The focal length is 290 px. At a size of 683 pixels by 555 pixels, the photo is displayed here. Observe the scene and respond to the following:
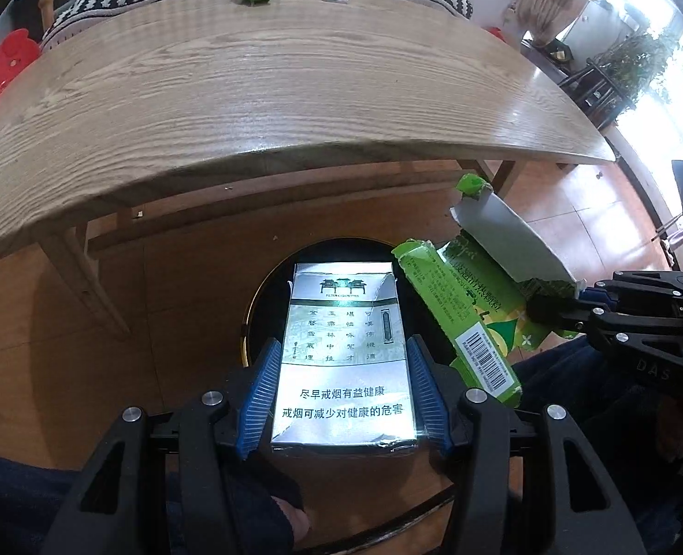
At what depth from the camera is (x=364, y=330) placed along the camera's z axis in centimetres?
12.8

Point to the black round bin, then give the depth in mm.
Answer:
[266, 290], 285 mm

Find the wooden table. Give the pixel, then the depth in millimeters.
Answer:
[256, 91], 137 millimeters

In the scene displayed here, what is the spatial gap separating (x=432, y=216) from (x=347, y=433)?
0.690m

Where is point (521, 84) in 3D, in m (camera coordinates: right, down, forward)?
(0.262, -0.278, 0.277)

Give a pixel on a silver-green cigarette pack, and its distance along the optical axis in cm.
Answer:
[344,355], 11.8 cm

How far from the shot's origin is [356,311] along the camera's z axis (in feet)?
0.448

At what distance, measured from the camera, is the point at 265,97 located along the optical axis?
0.445 feet

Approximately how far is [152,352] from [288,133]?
0.516 meters

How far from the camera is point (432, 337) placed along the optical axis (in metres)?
0.144

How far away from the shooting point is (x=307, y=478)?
0.420 m

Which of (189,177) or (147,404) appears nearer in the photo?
(189,177)

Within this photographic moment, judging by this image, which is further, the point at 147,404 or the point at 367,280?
the point at 147,404

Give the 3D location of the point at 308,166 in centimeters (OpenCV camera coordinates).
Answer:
(-1.7, -5.6, 13.5)

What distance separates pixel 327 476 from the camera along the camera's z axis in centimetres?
42.7

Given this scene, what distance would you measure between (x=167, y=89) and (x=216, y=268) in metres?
0.448

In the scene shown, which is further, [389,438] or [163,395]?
[163,395]

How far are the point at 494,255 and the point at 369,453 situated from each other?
0.417ft

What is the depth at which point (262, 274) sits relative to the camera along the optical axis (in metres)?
0.556

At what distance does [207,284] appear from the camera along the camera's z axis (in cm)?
52.3
